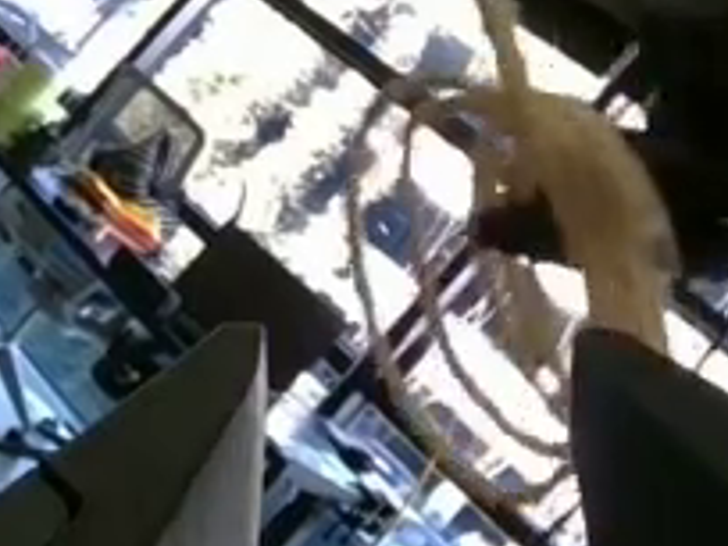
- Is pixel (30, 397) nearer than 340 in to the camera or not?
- yes
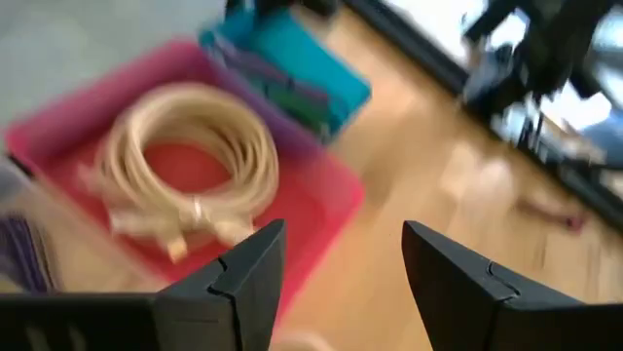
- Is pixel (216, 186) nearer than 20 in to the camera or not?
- yes
